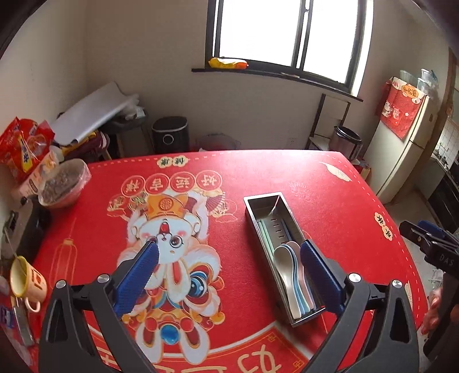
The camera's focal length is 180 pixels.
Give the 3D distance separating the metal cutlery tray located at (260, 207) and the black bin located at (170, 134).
789mm
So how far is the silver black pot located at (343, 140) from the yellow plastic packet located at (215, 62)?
1069mm
